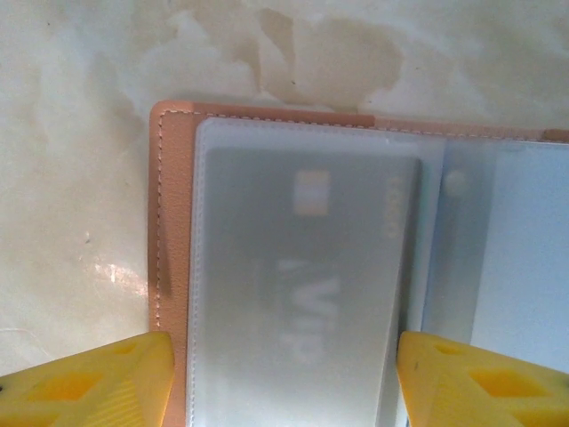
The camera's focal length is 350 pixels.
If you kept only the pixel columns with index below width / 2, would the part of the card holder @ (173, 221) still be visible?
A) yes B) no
A)
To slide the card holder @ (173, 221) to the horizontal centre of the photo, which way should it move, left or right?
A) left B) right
B)
